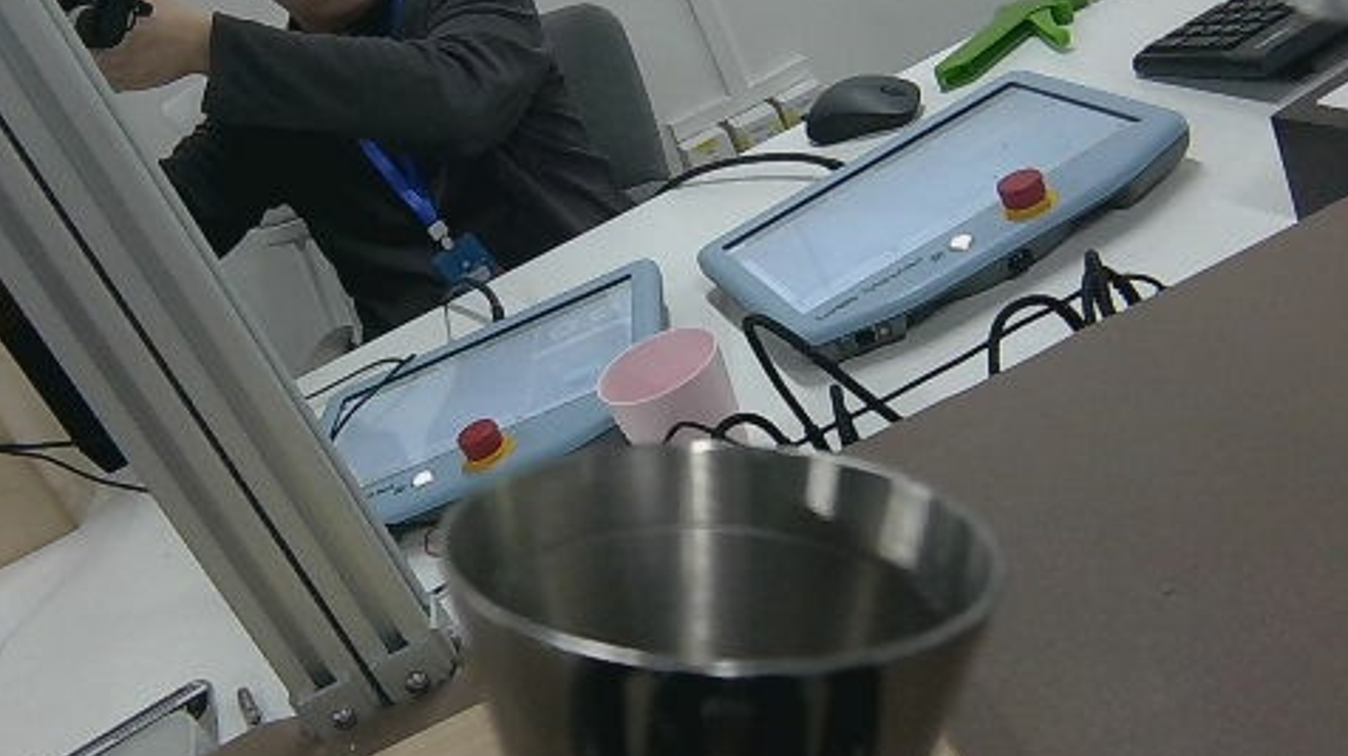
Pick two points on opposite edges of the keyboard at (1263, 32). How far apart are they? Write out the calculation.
Real span ≈ 12.2 cm
Endpoints: (1168, 32), (1343, 32)
Apparent span = 1343 − 1168 = 175 px
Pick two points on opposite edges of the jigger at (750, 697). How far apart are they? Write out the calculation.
Real span ≈ 4.8 cm
Endpoints: (488, 697), (950, 697)
Apparent span = 950 − 488 = 462 px
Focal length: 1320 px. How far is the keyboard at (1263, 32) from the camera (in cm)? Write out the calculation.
Distance from the camera = focal length × real span / apparent span = 1320 × 12.2 / 175 = 92.0 cm
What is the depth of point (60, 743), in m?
0.848
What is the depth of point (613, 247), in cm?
116.1
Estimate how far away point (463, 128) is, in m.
1.311
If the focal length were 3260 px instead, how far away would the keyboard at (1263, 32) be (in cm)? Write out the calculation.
Distance from the camera = focal length × real span / apparent span = 3260 × 12.2 / 175 = 227.3 cm
